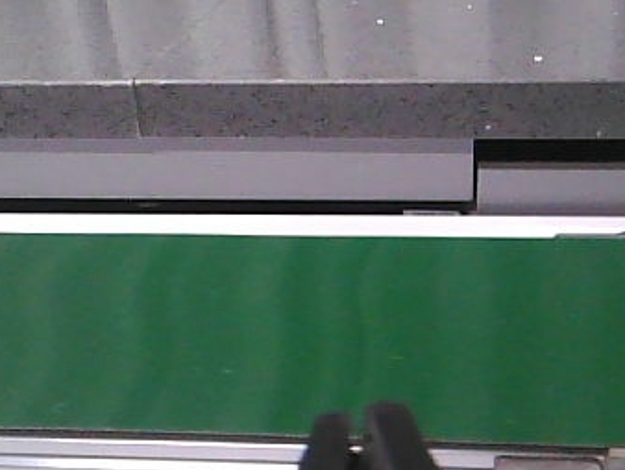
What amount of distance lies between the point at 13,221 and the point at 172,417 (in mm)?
367

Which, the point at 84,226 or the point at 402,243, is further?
the point at 84,226

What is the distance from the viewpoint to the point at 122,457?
12.19 inches

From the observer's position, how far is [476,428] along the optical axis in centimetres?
29.9

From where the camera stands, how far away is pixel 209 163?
0.617 m

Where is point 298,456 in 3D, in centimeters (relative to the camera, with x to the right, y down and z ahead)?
(-0.4, 7.2, 30.0)

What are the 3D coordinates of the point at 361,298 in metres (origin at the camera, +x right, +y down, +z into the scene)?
(0.020, 0.027, 0.378)

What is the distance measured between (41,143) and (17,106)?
32 millimetres

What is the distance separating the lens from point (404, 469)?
0.095 metres

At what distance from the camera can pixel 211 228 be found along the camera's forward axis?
60.7 cm

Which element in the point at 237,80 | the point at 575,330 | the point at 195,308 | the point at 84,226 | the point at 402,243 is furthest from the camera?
the point at 84,226

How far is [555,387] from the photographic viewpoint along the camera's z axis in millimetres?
315

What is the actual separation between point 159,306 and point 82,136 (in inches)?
10.26

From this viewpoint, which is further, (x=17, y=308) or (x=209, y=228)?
(x=209, y=228)

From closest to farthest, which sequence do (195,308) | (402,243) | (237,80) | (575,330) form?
(575,330), (195,308), (402,243), (237,80)

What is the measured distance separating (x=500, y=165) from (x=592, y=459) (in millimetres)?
335

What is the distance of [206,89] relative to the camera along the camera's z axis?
1.909 ft

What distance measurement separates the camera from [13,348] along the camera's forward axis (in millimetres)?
359

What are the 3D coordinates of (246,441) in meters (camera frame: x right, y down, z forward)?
(-0.022, 0.068, 0.302)

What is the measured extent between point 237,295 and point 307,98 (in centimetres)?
22.1

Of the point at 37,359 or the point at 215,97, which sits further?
the point at 215,97

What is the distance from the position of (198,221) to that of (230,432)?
32.8 centimetres

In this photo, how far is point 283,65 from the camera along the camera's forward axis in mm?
607
